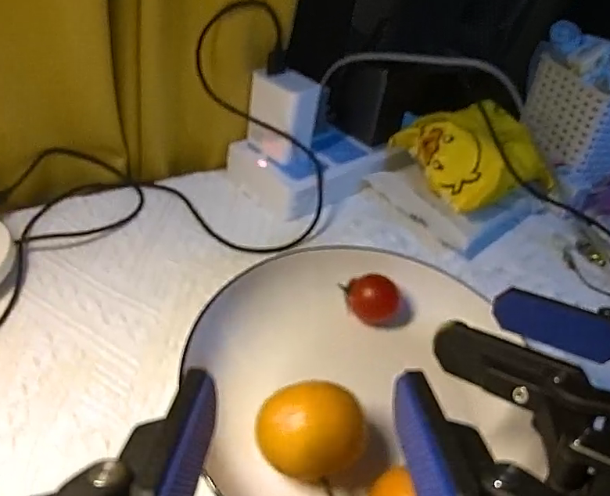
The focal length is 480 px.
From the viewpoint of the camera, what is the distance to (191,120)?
323 millimetres

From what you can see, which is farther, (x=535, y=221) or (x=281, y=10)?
(x=535, y=221)

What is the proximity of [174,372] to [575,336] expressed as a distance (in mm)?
184

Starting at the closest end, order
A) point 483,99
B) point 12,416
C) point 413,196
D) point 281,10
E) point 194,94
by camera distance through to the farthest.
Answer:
point 12,416, point 281,10, point 194,94, point 413,196, point 483,99

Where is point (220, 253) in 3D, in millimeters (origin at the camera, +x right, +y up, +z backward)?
(-52, -3, -295)

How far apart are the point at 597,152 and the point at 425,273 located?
0.899 feet

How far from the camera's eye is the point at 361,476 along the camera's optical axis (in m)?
0.19

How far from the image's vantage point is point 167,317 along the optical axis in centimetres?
24.9

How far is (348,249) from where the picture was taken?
0.878 ft

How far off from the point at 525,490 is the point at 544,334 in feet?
0.41

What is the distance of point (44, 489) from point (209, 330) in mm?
106

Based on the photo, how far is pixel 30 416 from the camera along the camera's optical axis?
186 millimetres

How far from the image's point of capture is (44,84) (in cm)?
24.6

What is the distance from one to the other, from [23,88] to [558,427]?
305 millimetres

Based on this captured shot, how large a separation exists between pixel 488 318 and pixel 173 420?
0.668 ft

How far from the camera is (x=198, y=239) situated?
301 millimetres

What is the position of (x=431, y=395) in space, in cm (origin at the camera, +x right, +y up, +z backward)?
(2.9, -3.4, -10.3)

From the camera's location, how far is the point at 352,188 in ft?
1.18

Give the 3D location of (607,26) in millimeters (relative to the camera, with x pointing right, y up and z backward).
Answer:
(598, 443, -736)

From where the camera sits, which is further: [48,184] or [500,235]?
[500,235]

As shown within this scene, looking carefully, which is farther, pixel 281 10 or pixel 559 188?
pixel 559 188

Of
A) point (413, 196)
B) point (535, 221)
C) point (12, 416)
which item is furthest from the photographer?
point (535, 221)

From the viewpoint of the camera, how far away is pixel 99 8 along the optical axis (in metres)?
0.22
